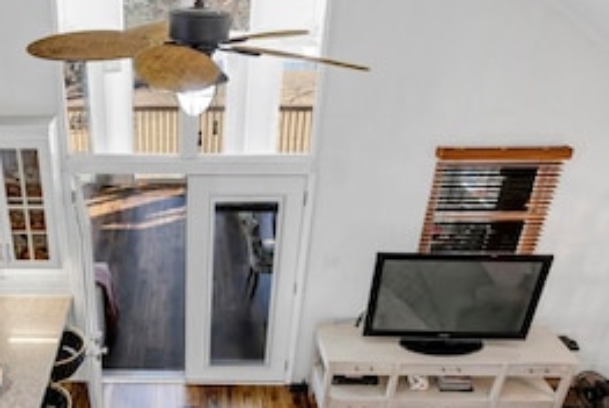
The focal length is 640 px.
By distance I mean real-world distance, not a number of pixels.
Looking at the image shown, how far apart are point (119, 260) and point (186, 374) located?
7.33 feet

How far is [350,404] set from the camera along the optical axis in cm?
465

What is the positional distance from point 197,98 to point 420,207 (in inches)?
117

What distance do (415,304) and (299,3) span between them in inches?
93.7

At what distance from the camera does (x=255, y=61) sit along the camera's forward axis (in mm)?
4664

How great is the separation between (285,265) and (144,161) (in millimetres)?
1306

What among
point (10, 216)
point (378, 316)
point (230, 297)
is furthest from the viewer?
point (230, 297)

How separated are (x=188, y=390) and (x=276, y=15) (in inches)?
119

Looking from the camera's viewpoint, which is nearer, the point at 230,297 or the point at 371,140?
the point at 371,140

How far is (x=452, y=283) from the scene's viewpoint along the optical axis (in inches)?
185

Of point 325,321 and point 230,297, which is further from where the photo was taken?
point 230,297

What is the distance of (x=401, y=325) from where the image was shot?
4.73m

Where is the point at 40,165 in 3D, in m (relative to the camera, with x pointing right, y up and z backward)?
(-1.65, 0.25, -3.83)

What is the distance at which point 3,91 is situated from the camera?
3923mm

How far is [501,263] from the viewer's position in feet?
15.5

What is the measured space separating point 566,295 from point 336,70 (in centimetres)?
250

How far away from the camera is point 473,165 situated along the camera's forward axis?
15.5 feet

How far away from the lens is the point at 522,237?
16.3ft

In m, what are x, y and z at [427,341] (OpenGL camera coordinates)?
(0.85, -1.01, -4.77)

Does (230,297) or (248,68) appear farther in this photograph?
(230,297)

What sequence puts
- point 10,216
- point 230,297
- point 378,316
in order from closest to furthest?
point 10,216 → point 378,316 → point 230,297

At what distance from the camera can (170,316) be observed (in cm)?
585

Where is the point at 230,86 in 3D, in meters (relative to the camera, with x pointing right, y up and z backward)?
(-0.58, 0.83, -4.86)
